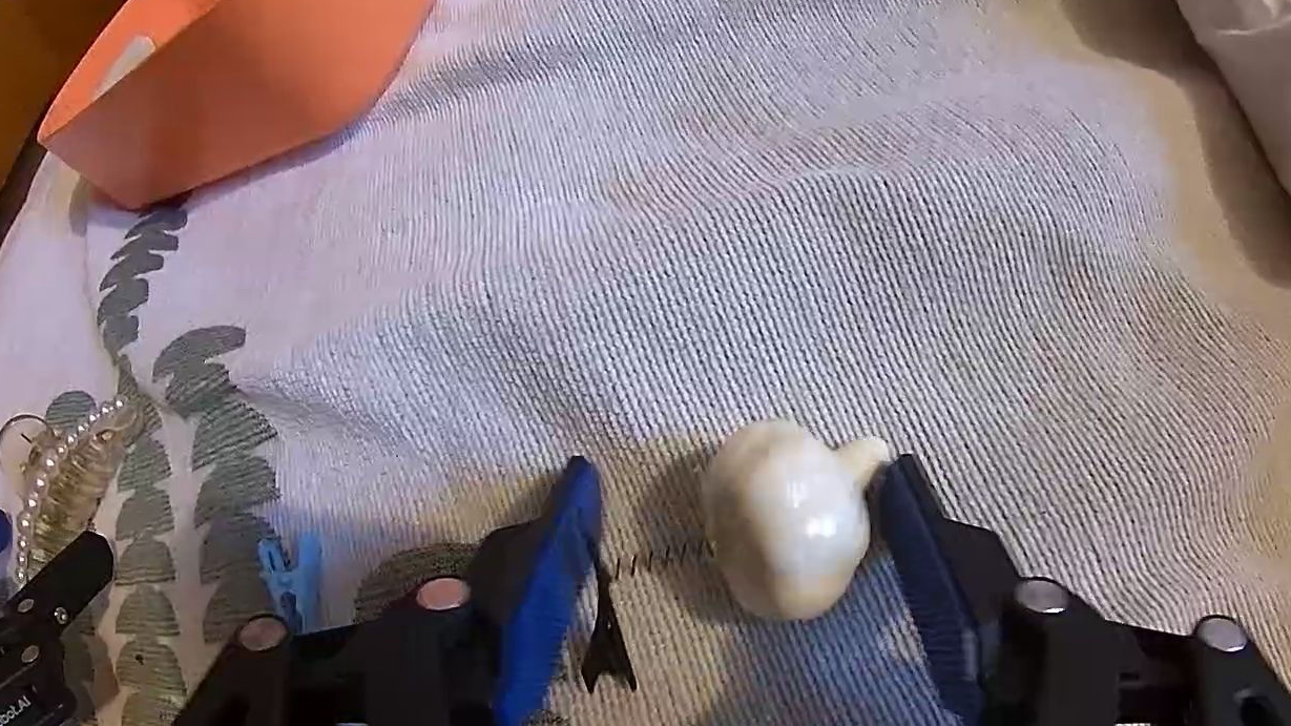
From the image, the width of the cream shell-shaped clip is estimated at 28 millimetres.
